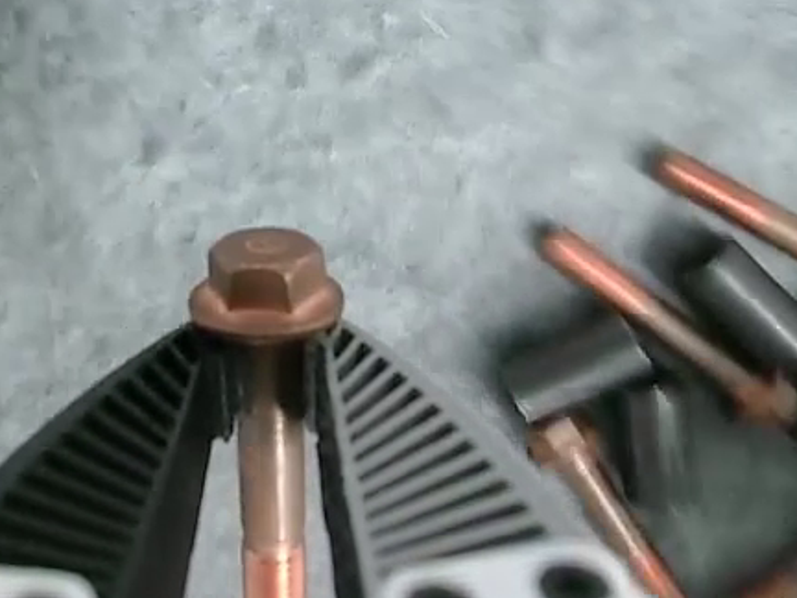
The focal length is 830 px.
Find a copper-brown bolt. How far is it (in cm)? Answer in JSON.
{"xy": [268, 294], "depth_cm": 11.6}
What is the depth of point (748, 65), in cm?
21.0
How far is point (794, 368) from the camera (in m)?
0.211
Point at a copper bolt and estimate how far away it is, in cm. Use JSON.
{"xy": [773, 403], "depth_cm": 21.0}
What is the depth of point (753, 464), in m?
0.230
